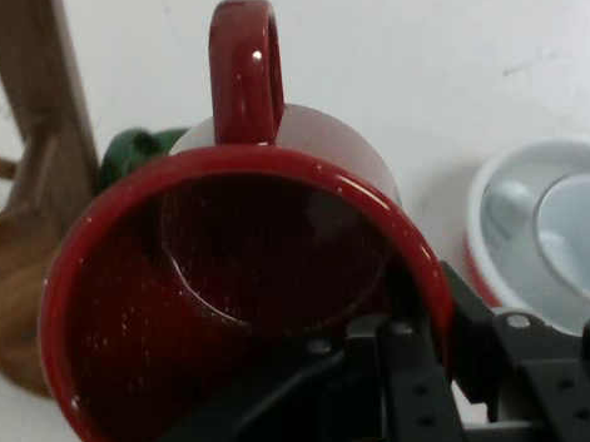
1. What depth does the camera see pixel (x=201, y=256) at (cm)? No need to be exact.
23 cm
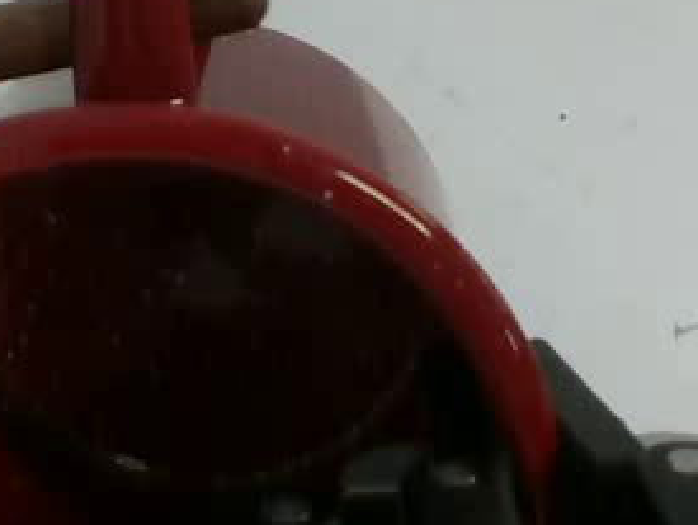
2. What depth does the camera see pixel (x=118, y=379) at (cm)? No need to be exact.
23 cm
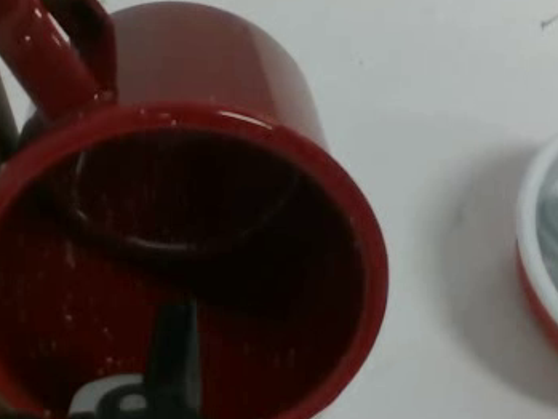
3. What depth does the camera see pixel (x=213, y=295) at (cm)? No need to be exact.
30 cm
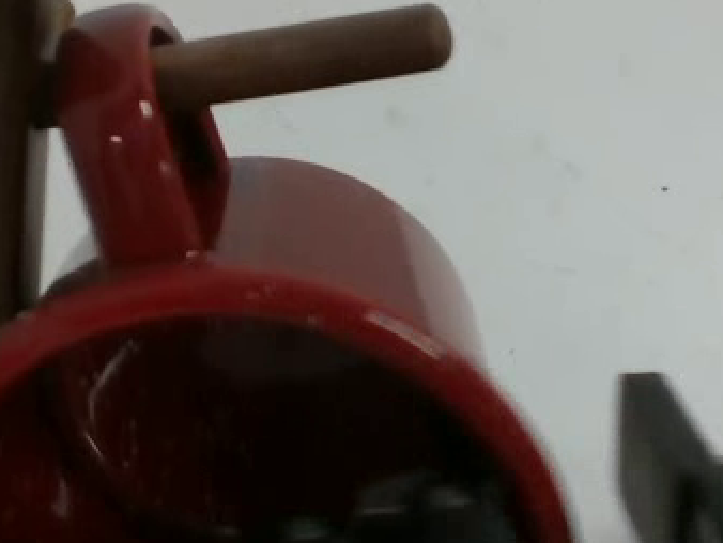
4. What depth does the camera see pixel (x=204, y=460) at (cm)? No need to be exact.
24 cm
